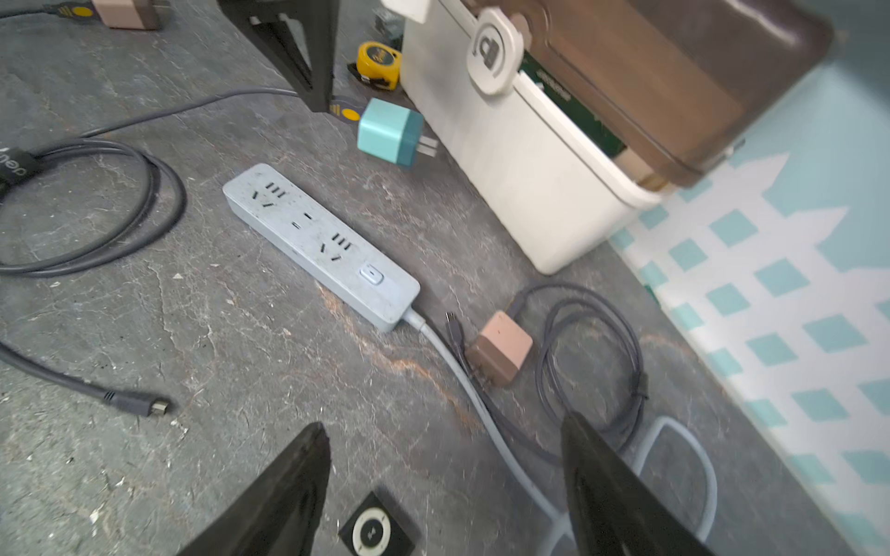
### If you cropped rows off the top of the photo one at a time, which of the power strip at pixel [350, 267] or the teal charger would disappear first? Format: JSON
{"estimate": "the teal charger"}

### If a detector's box slid from the power strip onto the brown plug adapter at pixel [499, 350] by mistake, did it slide right or left? Format: JSON
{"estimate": "right"}

### Sweeping your eyes right to left across the picture, which one do you see second, the brown plug adapter or the power strip? Format: JSON
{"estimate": "the power strip"}

### Tearing strips off a print of this image starting at its bottom, which of the teal charger or the brown plug adapter is torn away first? Format: JSON
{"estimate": "the brown plug adapter"}

